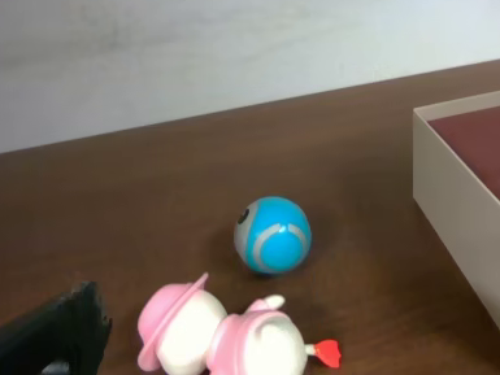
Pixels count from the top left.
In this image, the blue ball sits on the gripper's left.
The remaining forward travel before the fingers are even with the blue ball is 175 mm.
